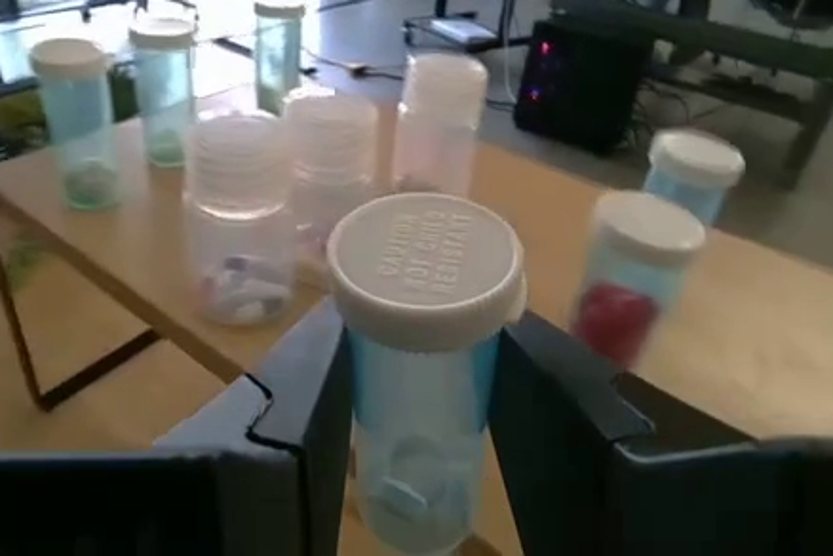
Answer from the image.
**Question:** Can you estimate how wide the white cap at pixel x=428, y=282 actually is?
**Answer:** The real-world width of the white cap at pixel x=428, y=282 is close to 0.026 metres.

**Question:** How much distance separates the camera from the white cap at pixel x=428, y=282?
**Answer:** From the lens, the white cap at pixel x=428, y=282 is about 0.082 metres away.

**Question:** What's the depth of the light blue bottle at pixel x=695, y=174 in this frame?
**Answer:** The light blue bottle at pixel x=695, y=174 has a depth from the camera of 0.184 metres.

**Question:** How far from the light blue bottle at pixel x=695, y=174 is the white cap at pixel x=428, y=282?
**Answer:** The 3D distance between the white cap at pixel x=428, y=282 and the light blue bottle at pixel x=695, y=174 comes to 0.139 metres.

